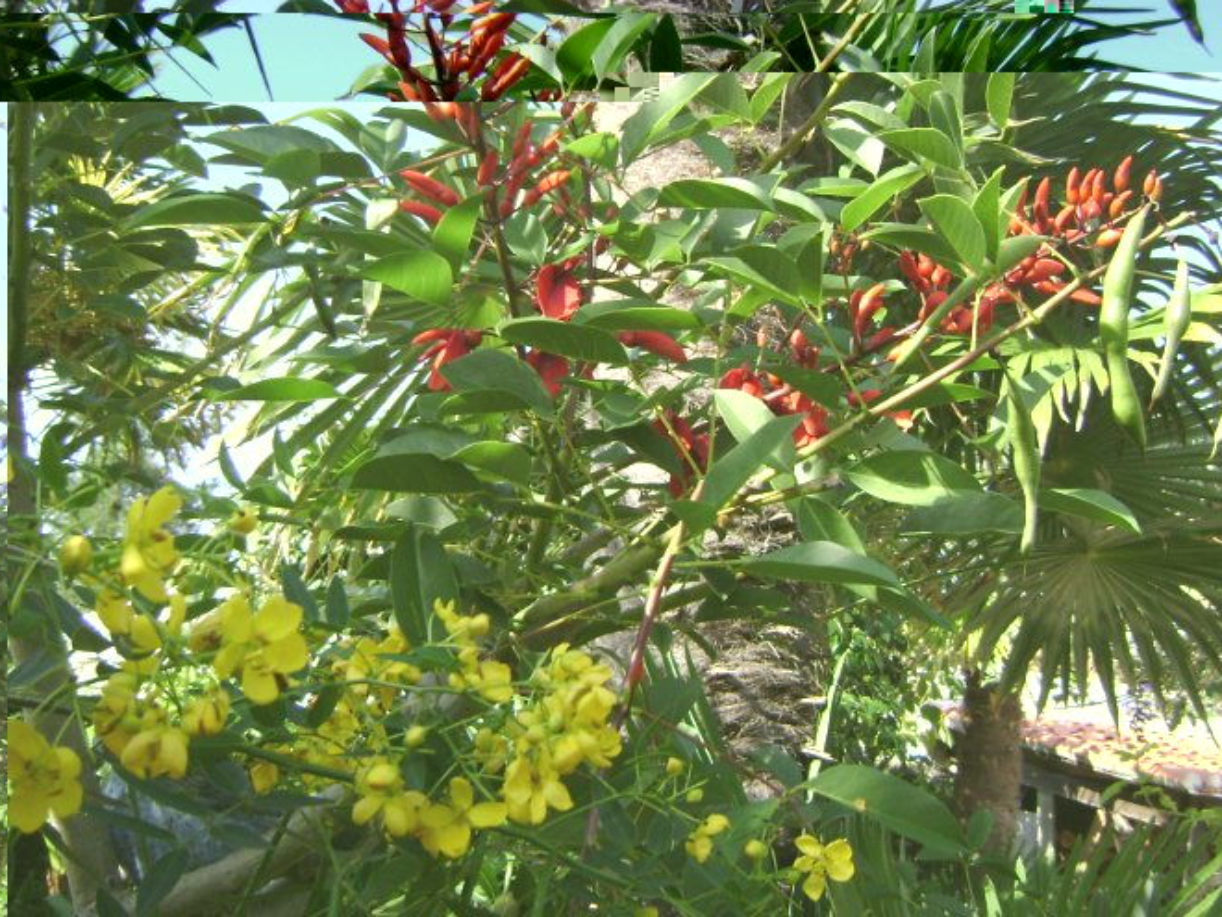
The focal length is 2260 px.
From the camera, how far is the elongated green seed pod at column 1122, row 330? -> roughly 1.28 m
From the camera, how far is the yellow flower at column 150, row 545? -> roughly 1.13 m
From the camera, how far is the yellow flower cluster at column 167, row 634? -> roughly 1.14 m
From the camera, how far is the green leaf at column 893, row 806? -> roughly 1.30 m
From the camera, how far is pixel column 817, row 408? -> roughly 1.39 m
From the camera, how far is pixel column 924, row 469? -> roughly 1.33 m
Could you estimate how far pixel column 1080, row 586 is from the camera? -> roughly 1.64 m
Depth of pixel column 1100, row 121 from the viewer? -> roughly 1.64 m
